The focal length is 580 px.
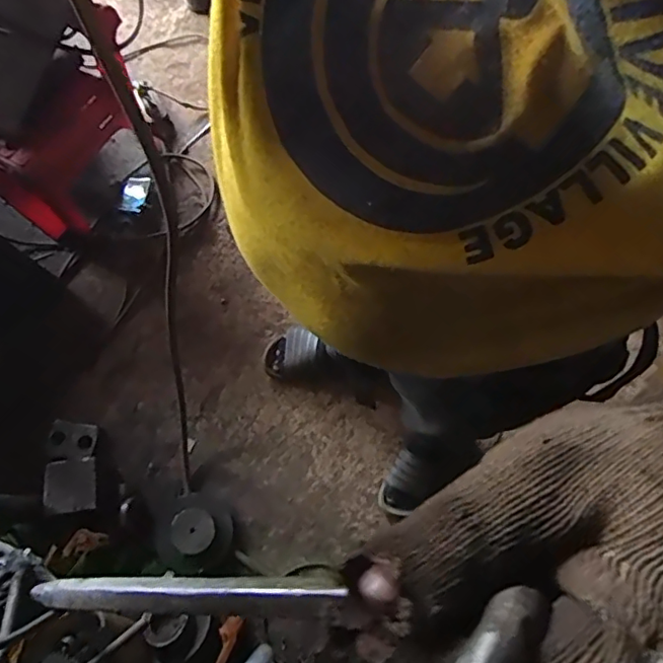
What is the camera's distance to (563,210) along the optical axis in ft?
0.712

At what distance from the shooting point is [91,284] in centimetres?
132.6

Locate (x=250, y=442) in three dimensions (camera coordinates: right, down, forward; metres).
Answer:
(-0.167, 0.230, 1.203)

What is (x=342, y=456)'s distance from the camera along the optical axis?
1181mm

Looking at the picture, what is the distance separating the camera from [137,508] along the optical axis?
1123 millimetres

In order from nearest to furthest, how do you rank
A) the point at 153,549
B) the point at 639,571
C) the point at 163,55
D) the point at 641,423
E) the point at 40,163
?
the point at 639,571, the point at 641,423, the point at 153,549, the point at 40,163, the point at 163,55

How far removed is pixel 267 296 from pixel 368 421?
1.175 feet

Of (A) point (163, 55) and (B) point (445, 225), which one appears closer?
(B) point (445, 225)

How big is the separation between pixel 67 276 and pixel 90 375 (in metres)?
0.252

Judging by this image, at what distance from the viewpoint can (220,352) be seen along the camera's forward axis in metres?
1.260

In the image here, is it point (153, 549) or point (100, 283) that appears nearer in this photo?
point (153, 549)

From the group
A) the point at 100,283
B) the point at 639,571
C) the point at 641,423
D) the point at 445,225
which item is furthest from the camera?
the point at 100,283

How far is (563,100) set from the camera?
0.618 feet

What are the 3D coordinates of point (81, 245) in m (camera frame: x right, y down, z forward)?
(-0.582, -0.200, 1.350)

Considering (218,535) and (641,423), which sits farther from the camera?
(218,535)

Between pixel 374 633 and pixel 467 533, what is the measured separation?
34mm

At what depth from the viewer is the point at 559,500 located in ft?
0.475

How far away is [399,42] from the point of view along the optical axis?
203mm

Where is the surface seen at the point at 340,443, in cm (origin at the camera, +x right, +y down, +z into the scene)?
(1.8, 23.0, 119.0)

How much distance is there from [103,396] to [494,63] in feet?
3.882

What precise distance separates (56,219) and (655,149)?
4.733 feet

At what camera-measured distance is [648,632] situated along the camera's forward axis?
0.405 feet

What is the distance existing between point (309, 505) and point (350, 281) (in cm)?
95.9
